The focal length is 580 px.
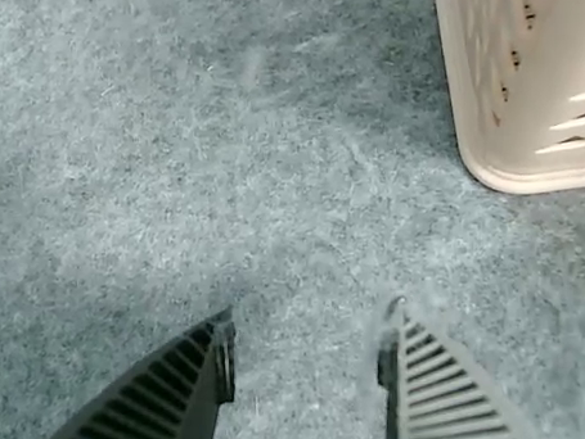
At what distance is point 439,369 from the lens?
0.103 m

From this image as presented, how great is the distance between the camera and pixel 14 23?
0.240 m

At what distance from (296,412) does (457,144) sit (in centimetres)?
10.0

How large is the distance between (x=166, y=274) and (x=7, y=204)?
7.2 cm

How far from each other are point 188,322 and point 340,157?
76 mm

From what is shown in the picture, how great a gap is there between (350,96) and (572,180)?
0.246ft

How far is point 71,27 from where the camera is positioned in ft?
0.767

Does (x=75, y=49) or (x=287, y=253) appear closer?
(x=287, y=253)

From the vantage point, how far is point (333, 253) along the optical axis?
19.0 cm

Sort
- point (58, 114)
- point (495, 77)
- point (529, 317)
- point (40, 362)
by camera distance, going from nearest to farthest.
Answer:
point (495, 77), point (529, 317), point (40, 362), point (58, 114)

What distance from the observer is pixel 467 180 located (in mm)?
189

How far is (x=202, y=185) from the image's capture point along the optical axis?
8.05 inches

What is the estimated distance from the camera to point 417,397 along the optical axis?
0.315 feet

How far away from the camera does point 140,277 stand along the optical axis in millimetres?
199

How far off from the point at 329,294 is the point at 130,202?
0.080 meters

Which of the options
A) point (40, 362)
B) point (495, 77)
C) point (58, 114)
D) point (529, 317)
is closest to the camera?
point (495, 77)

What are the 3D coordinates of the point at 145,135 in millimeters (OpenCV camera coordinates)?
(-54, -31, 214)

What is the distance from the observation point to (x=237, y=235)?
0.197m

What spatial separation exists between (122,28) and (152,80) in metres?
0.028

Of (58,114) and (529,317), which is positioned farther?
(58,114)

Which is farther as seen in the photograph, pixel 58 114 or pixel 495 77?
pixel 58 114

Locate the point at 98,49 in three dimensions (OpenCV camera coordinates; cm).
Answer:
(-7.7, -6.7, 22.8)

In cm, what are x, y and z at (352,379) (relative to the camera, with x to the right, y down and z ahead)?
(1.9, 4.9, 17.8)
